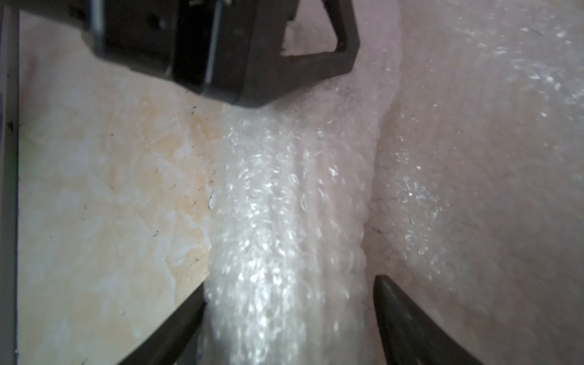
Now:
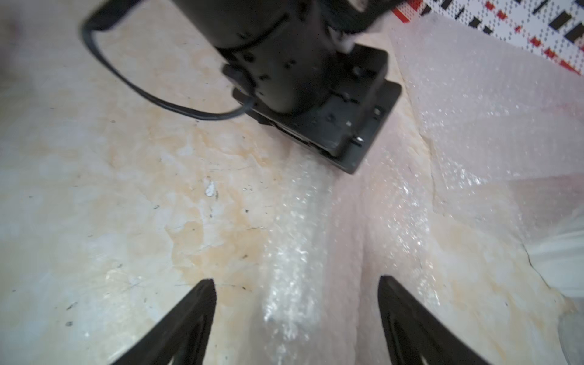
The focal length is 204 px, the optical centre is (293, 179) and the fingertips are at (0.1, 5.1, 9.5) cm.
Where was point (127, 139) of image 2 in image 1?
[125, 152]
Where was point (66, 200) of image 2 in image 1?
[76, 237]
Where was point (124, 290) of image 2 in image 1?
[128, 345]
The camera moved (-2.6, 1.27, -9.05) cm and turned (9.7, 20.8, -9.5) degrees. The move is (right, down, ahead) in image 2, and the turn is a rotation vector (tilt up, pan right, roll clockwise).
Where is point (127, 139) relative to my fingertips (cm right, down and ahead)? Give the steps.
Match in image 1: (125, 152)
Lens distortion: small
Corrected for the turn = (125, 152) rotated by (-9.7, -20.8, 9.5) degrees = (-45, 133)
Disparity in x = -45 − 127 = -172 px
Pixels from centre = -45 − 293 = -338 px
Depth = (focal length × move right − pixels from centre × move ahead) ÷ disparity = (204 × (-2.6) − (-338) × (-9.05)) ÷ (-172) = (-530.4 − 3058.9) ÷ (-172) = -3589.3 ÷ (-172) = 20.9 cm
Right of the camera ≈ -17.0 cm
Down from the camera ≈ -3.9 cm
Offset = (right, down, depth) − fingertips = (-17.0, -3.9, 20.9) − (0.1, 5.1, 9.5) = (-17.1, -9.0, 11.4) cm
If I closed now, would that point be between the fingertips? no
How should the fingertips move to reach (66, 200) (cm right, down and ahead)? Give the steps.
Match in image 1: (76, 237)
Lens distortion: small
Corrected for the turn = (76, 237) rotated by (-9.7, -20.8, 9.5) degrees = (-264, 263)
Disparity in x = -264 − 66 = -330 px
Pixels from centre = -264 − 293 = -557 px
Depth = (focal length × move right − pixels from centre × move ahead) ÷ disparity = (204 × (-2.6) − (-557) × (-9.05)) ÷ (-330) = (-530.4 − 5040.85) ÷ (-330) = -5571.25 ÷ (-330) = 16.9 cm
Right of the camera = (x − centre x) × depth ÷ focal length = (66 − 293) × 16.9 ÷ 204 = -18.8 cm
Down from the camera = (y − centre y) × depth ÷ focal length = (200 − 179) × 16.9 ÷ 204 = 1.7 cm
Offset = (right, down, depth) − fingertips = (-18.8, 1.7, 16.9) − (0.1, 5.1, 9.5) = (-18.9, -3.4, 7.4) cm
If I closed now, would that point be between the fingertips? no
